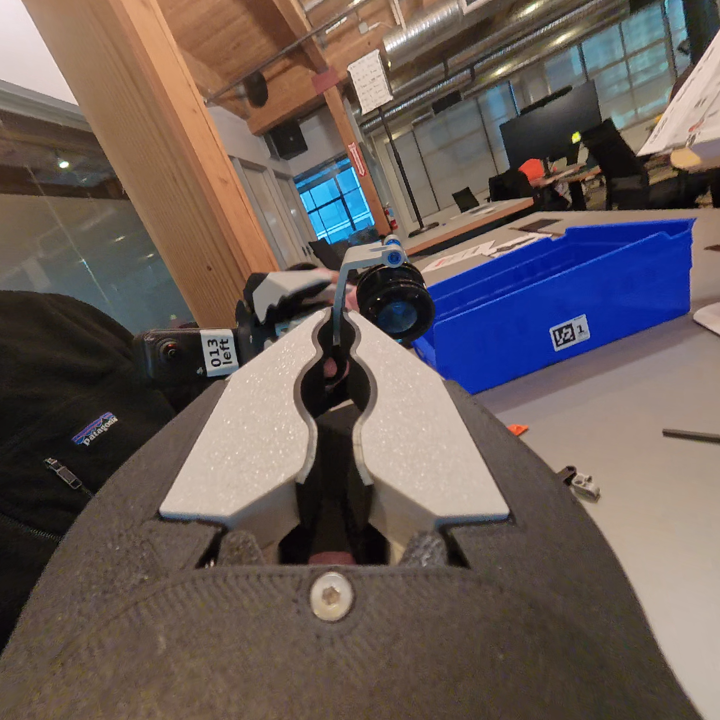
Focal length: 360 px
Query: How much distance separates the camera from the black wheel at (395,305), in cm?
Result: 14.7 cm
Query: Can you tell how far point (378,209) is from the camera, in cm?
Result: 494.3 cm
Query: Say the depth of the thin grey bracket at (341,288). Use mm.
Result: 138 mm
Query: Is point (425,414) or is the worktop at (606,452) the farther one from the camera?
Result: the worktop at (606,452)
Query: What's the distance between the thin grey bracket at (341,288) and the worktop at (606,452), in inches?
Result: 10.5 in
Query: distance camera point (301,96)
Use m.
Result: 4.584 m
